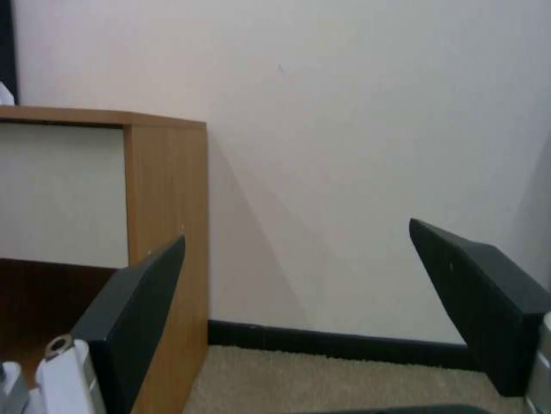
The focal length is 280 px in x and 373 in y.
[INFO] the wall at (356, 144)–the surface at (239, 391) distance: 51.3 centimeters.
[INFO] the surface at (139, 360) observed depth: 8.8 centimeters.
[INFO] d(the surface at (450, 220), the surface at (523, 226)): 16.8 centimeters.
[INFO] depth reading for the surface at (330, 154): 67.4 centimeters.
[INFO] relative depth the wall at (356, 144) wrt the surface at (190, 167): 8.8 centimeters.
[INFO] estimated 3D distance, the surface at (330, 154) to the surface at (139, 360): 62.7 centimeters.
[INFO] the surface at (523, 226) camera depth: 65.8 centimeters.
